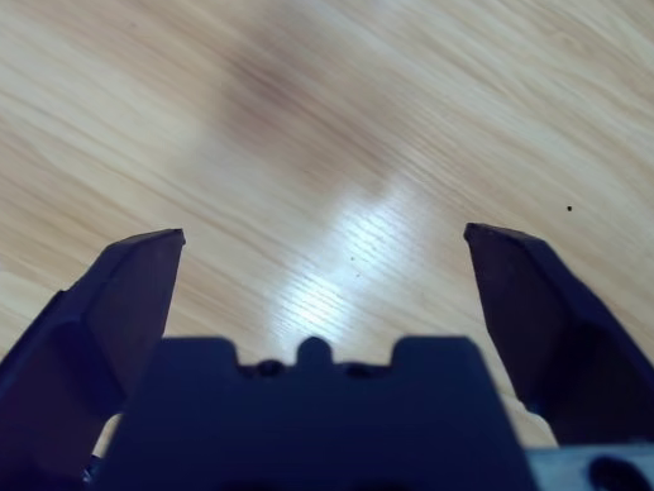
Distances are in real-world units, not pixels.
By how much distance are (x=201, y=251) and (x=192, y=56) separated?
111 millimetres

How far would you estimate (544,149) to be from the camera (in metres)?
0.221

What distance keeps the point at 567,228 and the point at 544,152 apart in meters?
0.049

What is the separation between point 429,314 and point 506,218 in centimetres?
7.5

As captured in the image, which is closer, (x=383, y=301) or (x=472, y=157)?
(x=472, y=157)

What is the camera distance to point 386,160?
220 millimetres

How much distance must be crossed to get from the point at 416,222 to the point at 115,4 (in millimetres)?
206

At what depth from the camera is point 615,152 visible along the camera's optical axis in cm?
22.2

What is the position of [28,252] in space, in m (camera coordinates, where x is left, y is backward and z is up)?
(0.188, -0.228, -0.004)

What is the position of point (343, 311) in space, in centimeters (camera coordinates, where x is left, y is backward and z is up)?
(-1.1, -24.3, -4.3)

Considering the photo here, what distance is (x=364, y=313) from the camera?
24.3cm

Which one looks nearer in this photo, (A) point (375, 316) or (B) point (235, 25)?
(B) point (235, 25)

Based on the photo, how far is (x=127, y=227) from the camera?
226mm

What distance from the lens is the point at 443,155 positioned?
0.220 m

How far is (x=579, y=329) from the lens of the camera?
7.2 centimetres

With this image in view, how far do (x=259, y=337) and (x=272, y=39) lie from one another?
6.99 inches

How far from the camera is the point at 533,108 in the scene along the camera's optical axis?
0.705 ft

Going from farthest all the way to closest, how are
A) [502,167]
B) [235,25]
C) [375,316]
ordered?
[375,316] > [502,167] > [235,25]

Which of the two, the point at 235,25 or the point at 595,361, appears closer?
the point at 595,361

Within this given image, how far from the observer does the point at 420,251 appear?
0.767ft

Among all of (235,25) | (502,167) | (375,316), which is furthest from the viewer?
(375,316)

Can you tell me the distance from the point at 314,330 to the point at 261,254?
6.1 cm

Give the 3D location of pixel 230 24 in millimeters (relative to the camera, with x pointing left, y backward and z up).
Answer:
(52, -201, 119)
